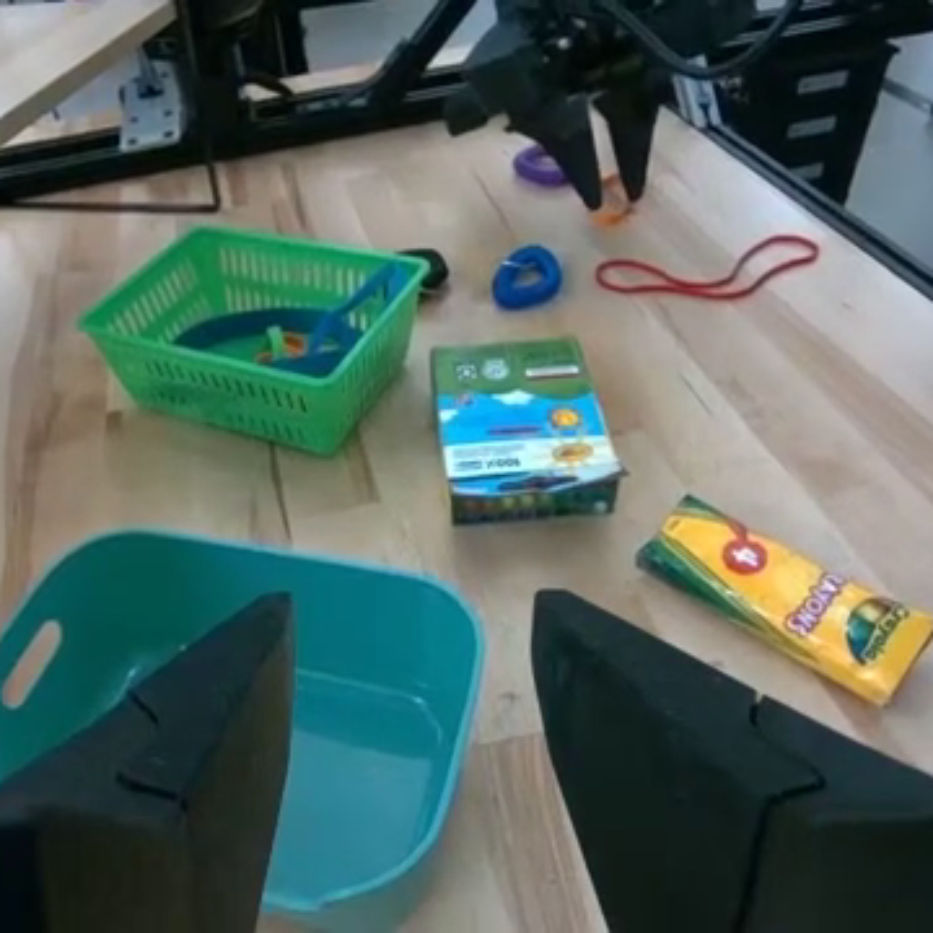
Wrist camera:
What's the sideways correction so the jaws line up with the green basket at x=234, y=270?
Left by 7.4 cm
Relative to the TCP, is the teal bin at x=141, y=587 off to the right? Reply YES or NO.
NO
Range to the teal bin at x=141, y=587?
About 30.7 cm
What's the along-axis gap between the gripper tips and the green basket?
About 40.3 cm
